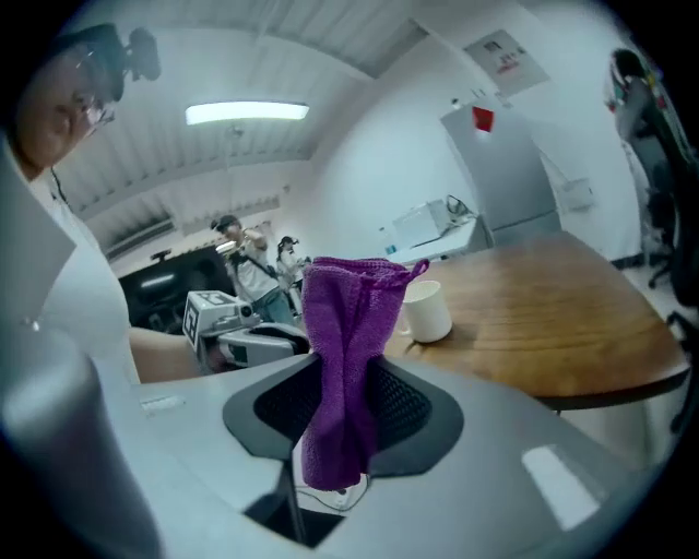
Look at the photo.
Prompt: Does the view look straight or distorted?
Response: Heavily distorted, like a fisheye lens.

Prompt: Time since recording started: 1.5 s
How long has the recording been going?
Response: It has been going for 1.5 s.

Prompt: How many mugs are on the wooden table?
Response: There is one mug on the table.

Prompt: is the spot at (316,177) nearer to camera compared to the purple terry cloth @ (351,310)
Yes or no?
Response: No

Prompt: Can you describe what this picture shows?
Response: A fisheye view from a gripper shows it holding up a cloth beside a wooden table with a mug on it, in a white room with several people and a fridge.

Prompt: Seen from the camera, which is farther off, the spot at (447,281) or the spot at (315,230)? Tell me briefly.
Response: the spot at (315,230)

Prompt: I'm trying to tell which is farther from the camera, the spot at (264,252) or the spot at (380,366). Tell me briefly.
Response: That would be the spot at (264,252).

